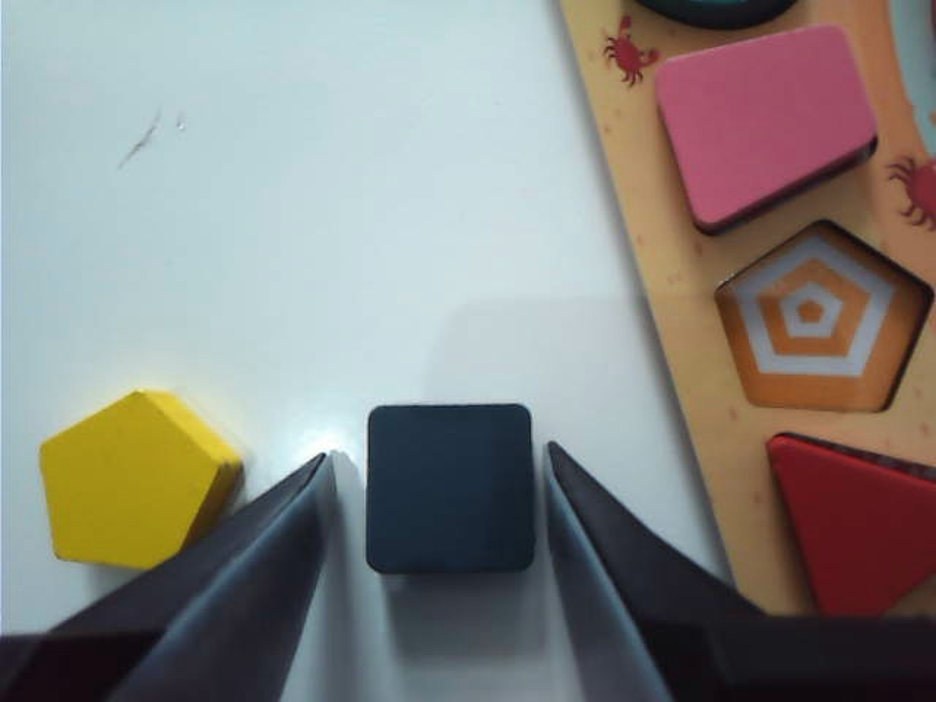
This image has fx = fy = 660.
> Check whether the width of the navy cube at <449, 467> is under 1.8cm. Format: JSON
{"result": false}
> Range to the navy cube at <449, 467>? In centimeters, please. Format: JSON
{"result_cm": 12.6}
